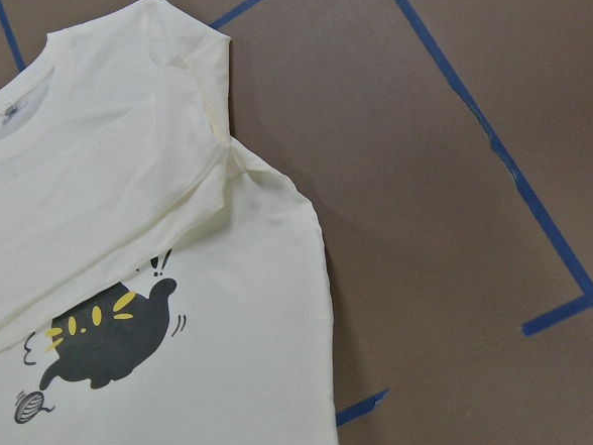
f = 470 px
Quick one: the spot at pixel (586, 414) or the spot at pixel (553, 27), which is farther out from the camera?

That's the spot at pixel (553, 27).

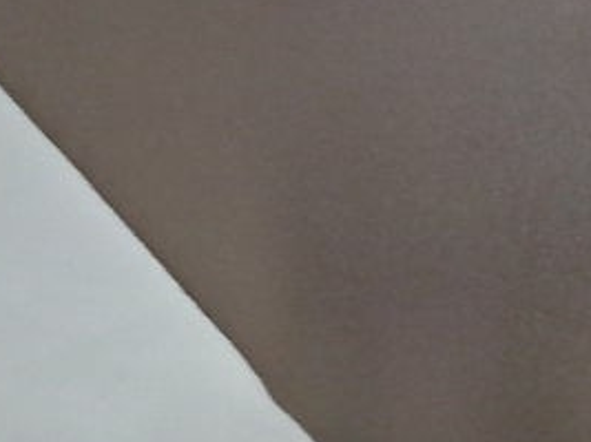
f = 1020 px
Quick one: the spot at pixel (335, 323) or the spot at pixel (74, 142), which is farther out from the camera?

That's the spot at pixel (74, 142).

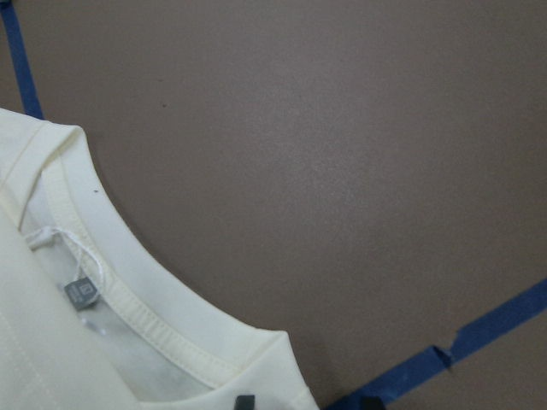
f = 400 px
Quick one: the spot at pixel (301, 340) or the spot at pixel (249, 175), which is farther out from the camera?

That's the spot at pixel (249, 175).

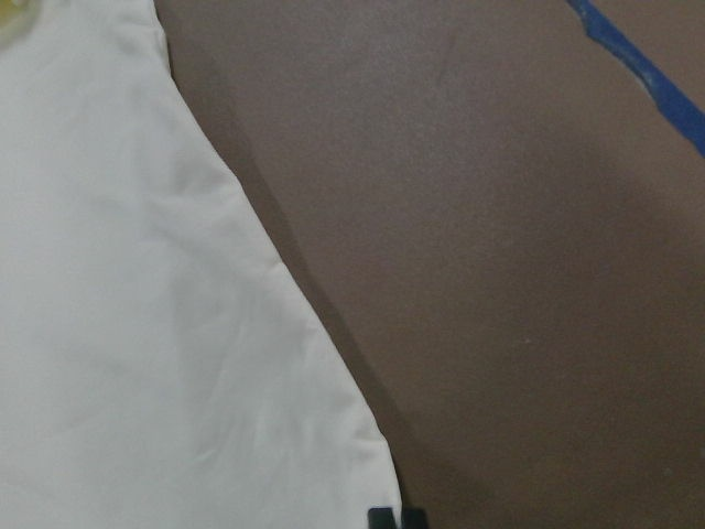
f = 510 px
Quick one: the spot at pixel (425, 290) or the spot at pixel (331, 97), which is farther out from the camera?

That's the spot at pixel (331, 97).

